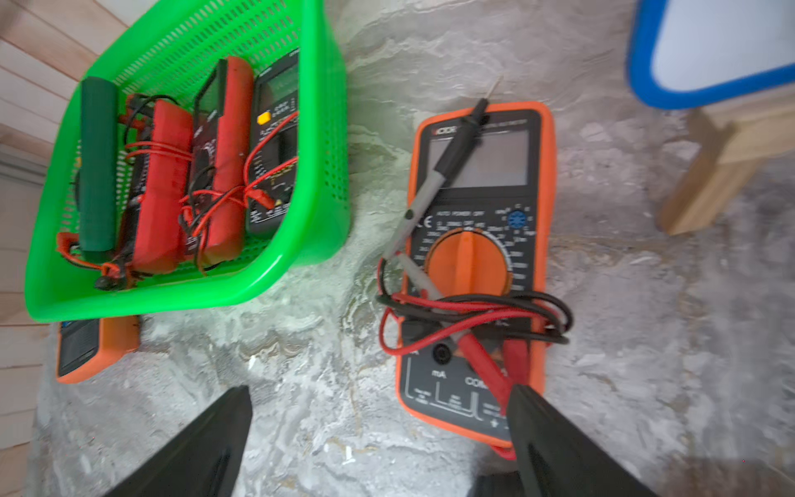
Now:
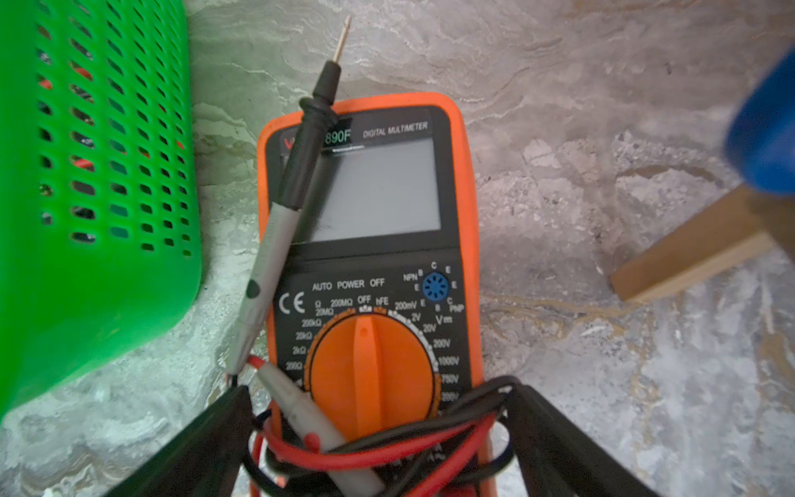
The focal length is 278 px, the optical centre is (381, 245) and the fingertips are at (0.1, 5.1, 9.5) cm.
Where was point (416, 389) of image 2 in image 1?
[495, 278]
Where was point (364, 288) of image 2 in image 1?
[469, 216]
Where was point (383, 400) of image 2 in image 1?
[473, 280]
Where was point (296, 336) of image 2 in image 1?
[423, 241]
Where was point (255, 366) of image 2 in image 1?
[397, 256]
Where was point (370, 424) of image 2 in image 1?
[462, 291]
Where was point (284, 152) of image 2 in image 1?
[432, 137]
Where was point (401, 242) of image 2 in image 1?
[498, 191]
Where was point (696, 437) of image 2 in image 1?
[744, 347]
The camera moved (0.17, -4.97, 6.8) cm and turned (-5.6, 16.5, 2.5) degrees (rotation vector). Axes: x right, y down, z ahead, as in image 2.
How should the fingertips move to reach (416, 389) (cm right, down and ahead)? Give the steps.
Same point in image 1: (495, 278)
Lens distortion: small
Without the rotation = (495, 278) rotated by (5.6, -16.5, -2.5) degrees = (409, 246)
Parallax in y = 246 - 389 = -143 px
Pixels from centre = 246 - 245 = 1 px
Depth = (focal length × move down - pixels from centre × move ahead) / parallax = (278 × (-4.97) - 1 × 6.8) / (-143) = (-1381.66 - 6.8) / (-143) = -1388.46 / (-143) = 9.7 cm
Right of the camera ≈ 1.2 cm
Down from the camera ≈ 4.7 cm
From the fingertips = (right, down, depth) - fingertips = (1.2, 4.7, 9.7) - (0.1, 5.1, 9.5) = (1.1, -0.4, 0.2) cm
If I closed now, would that point be between the fingertips? yes
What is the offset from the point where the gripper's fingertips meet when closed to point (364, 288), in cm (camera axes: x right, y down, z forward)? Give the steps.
Same point in image 1: (469, 216)
Lens distortion: small
Without the rotation = (469, 216) rotated by (5.6, -16.5, -2.5) degrees = (385, 188)
Parallax in y = 188 - 288 = -100 px
Pixels from centre = 188 - 245 = -57 px
Depth = (focal length × move down - pixels from centre × move ahead) / parallax = (278 × (-4.97) - (-57) × 6.8) / (-100) = (-1381.66 - (-387.6)) / (-100) = -994.06 / (-100) = 9.9 cm
Right of the camera = (x - centre x) × depth / focal length = (364 - 381) × 9.9 / 278 = -0.6 cm
Down from the camera = (y - centre y) × depth / focal length = (288 - 245) × 9.9 / 278 = 1.5 cm
From the fingertips = (right, down, depth) - fingertips = (-0.6, 1.5, 9.9) - (0.1, 5.1, 9.5) = (-0.7, -3.6, 0.4) cm
If I closed now, would that point be between the fingertips? no
